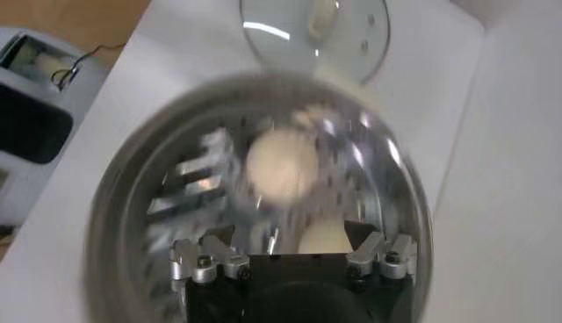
estimated depth of the steamer at (132,202) (cm) = 27
the baozi at (281,166) camera depth (cm) = 32
point (306,287) observed depth (cm) = 13
d_depth(point (331,75), point (243,283)) (cm) = 37
point (425,151) z distance from camera (cm) = 55
distance the steamer at (132,202) to the baozi at (281,166) (cm) = 15
depth of point (187,112) (cm) = 27
